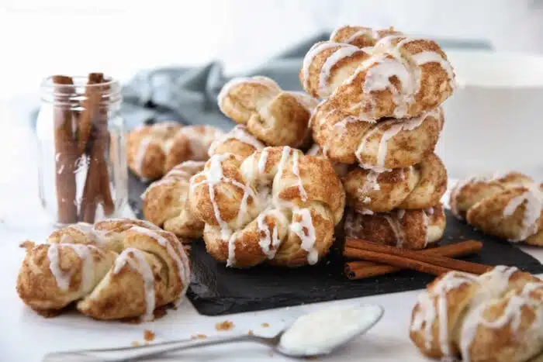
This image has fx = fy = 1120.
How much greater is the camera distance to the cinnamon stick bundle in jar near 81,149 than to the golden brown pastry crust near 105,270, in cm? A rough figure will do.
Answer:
12cm
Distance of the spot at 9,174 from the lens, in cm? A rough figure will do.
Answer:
89cm
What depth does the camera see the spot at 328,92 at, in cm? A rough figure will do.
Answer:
66cm
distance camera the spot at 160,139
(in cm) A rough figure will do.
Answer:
87cm
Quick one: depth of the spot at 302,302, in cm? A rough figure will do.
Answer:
63cm
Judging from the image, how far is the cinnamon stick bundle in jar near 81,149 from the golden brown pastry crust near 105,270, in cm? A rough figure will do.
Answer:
15cm
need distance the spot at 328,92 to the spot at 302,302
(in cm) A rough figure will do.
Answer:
13cm
